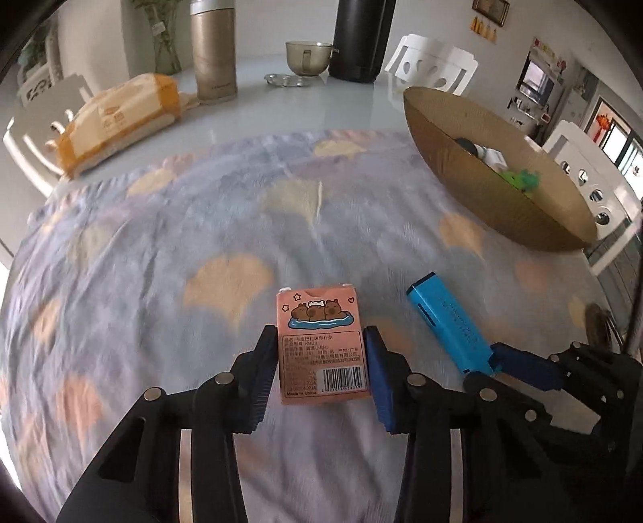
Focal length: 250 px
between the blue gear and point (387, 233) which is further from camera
no blue gear visible
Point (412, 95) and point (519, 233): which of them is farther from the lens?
point (412, 95)
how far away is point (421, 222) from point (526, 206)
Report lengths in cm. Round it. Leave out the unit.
9
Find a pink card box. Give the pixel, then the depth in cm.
(324, 346), 10 centimeters
